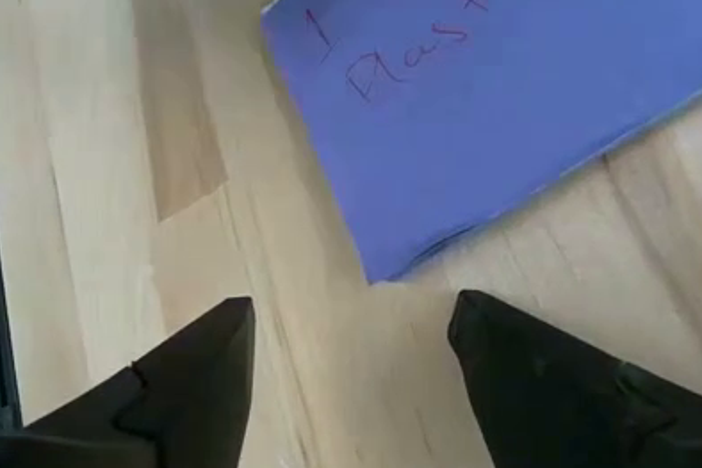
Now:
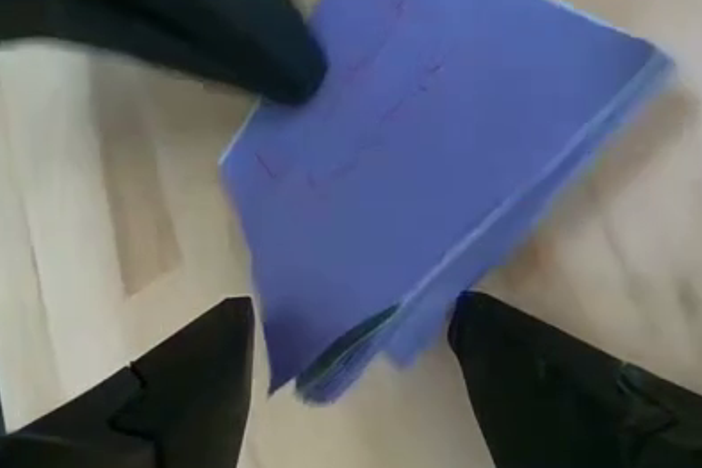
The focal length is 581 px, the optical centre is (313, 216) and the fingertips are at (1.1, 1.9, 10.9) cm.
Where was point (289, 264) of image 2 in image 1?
[351, 169]
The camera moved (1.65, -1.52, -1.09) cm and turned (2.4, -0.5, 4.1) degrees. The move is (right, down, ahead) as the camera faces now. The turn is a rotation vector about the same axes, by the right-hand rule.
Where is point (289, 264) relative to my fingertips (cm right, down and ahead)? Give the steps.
In image 1: (351, 169)
Lens distortion: small
Without the rotation = (351, 169) rotated by (-2.4, 0.5, -4.1) degrees = (353, 191)
Shift in y = 191 − 264 = -73 px
Pixels from centre = 191 − 216 = -25 px
Depth = (focal length × move down − pixels from centre × move ahead) ÷ shift = (581 × (-1.52) − (-25) × (-1.09)) ÷ (-73) = (-883.12 − 27.25) ÷ (-73) = -910.37 ÷ (-73) = 12.5 cm
Right of the camera = (x − centre x) × depth ÷ focal length = (289 − 313) × 12.5 ÷ 581 = -0.5 cm
Down from the camera = (y − centre y) × depth ÷ focal length = (264 − 216) × 12.5 ÷ 581 = 1.0 cm
Offset = (right, down, depth) − fingertips = (-0.5, 1.0, 12.5) − (1.1, 1.9, 10.9) = (-1.6, -0.9, 1.6) cm
Is that point where the fingertips would close? no
